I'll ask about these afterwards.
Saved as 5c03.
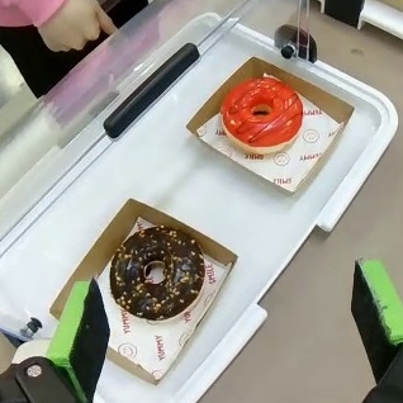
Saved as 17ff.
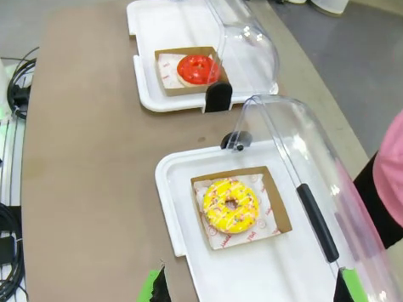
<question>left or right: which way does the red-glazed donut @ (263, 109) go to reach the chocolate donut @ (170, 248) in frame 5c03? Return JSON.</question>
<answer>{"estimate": "left"}</answer>
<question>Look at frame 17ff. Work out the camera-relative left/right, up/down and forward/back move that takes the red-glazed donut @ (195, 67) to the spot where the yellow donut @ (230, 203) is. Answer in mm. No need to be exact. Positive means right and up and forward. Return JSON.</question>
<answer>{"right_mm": 86, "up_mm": -291, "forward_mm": -131}</answer>
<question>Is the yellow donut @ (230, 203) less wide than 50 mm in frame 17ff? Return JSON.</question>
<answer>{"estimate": false}</answer>
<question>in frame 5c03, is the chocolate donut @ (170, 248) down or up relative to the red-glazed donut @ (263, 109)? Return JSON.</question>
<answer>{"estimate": "down"}</answer>
